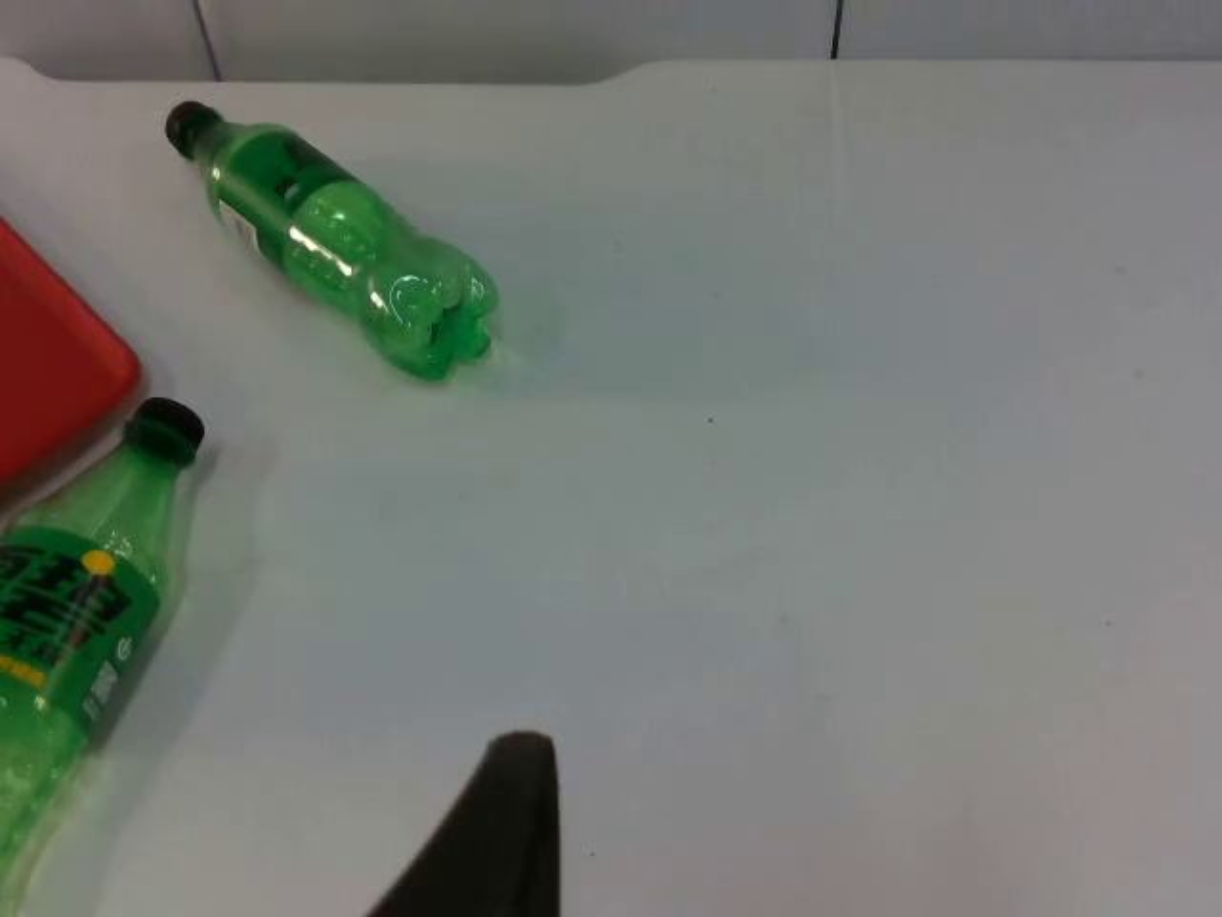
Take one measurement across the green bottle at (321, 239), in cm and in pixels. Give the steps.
Actual size ≈ 5.6 cm
Edges: (294, 279), (361, 184)
Size in pixels = √((361 - 294)² + (279 - 184)²) = 116 px
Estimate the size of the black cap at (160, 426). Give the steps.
Actual size ≈ 2.9 cm
Edges: (134, 413), (197, 445)
Size in pixels = √((197 - 134)² + (445 - 413)²) = 71 px
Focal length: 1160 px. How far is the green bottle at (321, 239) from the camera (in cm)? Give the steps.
Distance from the camera = focal length · actual size / size in pixels = 1160 · 5.6 / 116 = 56.0 cm
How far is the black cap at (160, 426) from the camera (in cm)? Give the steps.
Distance from the camera = focal length · actual size / size in pixels = 1160 · 2.9 / 71 = 47.4 cm
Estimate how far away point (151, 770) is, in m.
0.429
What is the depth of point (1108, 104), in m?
0.684
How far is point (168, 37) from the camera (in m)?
0.744
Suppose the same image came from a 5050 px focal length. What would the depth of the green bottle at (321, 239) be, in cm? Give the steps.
Distance from the camera = focal length · actual size / size in pixels = 5050 · 5.6 / 116 = 243.8 cm
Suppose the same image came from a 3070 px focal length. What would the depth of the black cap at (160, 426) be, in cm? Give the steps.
Distance from the camera = focal length · actual size / size in pixels = 3070 · 2.9 / 71 = 125.4 cm
